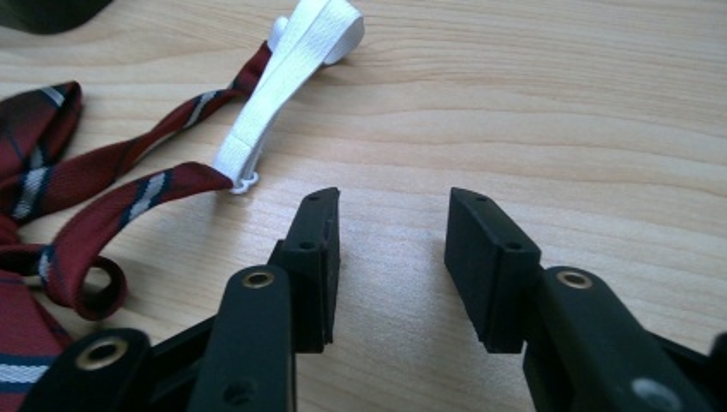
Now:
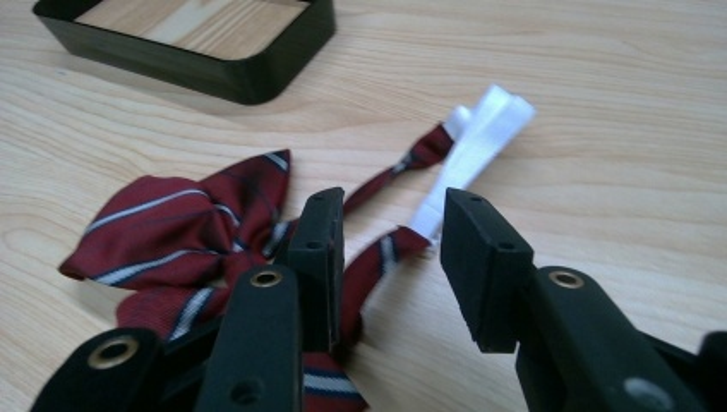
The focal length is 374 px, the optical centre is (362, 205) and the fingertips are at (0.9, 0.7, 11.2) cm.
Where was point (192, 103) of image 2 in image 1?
out of view
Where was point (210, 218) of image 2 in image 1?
out of view
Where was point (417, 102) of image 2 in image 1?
[256, 27]
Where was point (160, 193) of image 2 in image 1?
out of view
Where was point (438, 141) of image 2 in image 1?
[261, 64]
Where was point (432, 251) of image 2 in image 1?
[247, 196]
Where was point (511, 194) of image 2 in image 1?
[350, 125]
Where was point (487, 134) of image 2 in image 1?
[306, 46]
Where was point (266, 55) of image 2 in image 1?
out of view
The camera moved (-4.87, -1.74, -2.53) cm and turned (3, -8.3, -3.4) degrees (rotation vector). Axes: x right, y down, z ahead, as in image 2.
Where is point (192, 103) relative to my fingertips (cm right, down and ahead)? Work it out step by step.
Match in image 1: out of view, so can't triangulate
Estimated depth ≈ 22.4 cm
Right of the camera = (x − centre x) × depth ÷ focal length = (192 − 362) × 22.4 ÷ 374 = -10.2 cm
Down from the camera = (y − centre y) × depth ÷ focal length = (103 − 205) × 22.4 ÷ 374 = -6.1 cm
From the fingertips = (right, down, depth) − fingertips = (-10.2, -6.1, 22.4) − (0.9, 0.7, 11.2) = (-11.1, -6.8, 11.2) cm
Between the fingers? no
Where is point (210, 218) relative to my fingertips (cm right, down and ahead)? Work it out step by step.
Match in image 1: out of view, so can't triangulate
Estimated depth ≈ 15.7 cm
Right of the camera = (x − centre x) × depth ÷ focal length = (210 − 362) × 15.7 ÷ 374 = -6.4 cm
Down from the camera = (y − centre y) × depth ÷ focal length = (218 − 205) × 15.7 ÷ 374 = 0.5 cm
From the fingertips = (right, down, depth) − fingertips = (-6.4, 0.5, 15.7) − (0.9, 0.7, 11.2) = (-7.3, -0.2, 4.5) cm
Between the fingers? no
